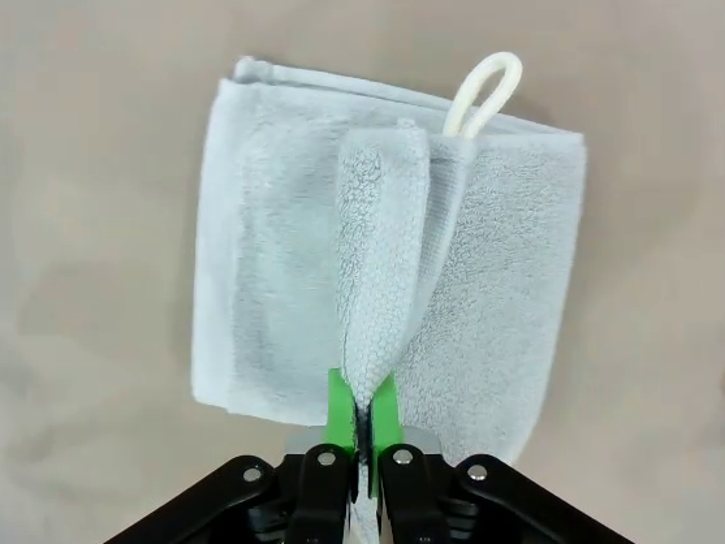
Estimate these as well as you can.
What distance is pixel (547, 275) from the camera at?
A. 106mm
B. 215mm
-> B. 215mm
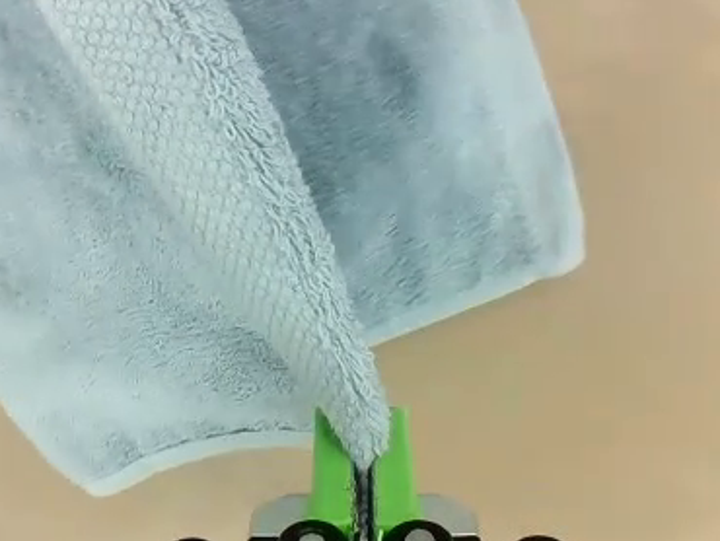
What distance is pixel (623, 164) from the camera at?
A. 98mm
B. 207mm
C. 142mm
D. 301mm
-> B. 207mm
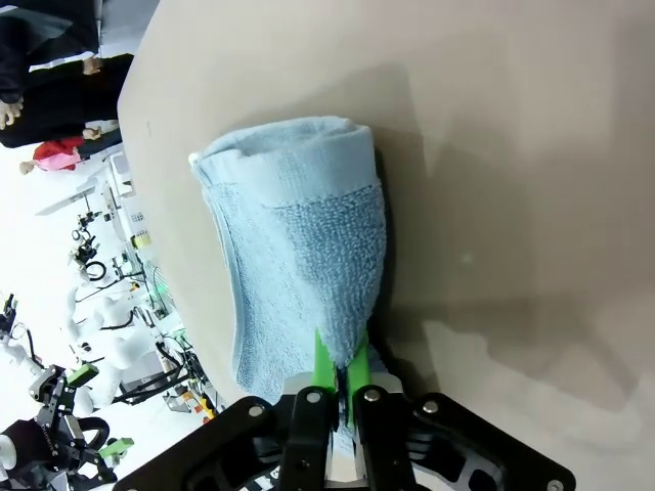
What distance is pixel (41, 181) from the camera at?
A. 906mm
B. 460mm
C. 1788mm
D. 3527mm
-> D. 3527mm
